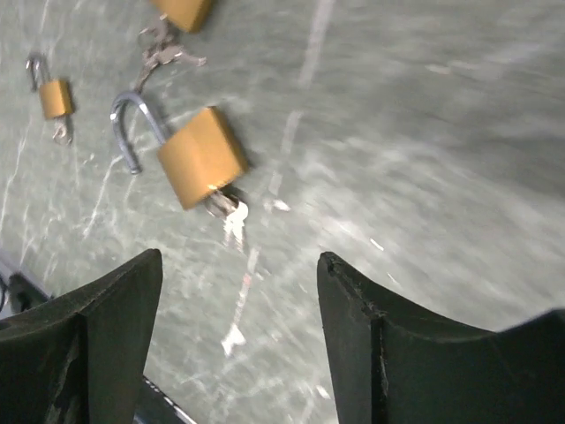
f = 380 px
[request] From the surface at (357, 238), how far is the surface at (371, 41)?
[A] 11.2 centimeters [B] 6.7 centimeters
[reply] [A]
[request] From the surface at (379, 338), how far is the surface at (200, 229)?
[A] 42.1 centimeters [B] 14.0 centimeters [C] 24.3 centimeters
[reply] [C]
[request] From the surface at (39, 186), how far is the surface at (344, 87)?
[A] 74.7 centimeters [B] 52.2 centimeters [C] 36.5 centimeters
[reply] [C]
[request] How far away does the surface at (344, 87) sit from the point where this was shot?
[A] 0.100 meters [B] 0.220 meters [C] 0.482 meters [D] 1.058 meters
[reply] [B]
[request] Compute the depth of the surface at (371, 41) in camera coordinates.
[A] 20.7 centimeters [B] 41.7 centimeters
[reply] [A]
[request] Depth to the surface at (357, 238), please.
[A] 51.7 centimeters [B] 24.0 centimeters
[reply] [B]
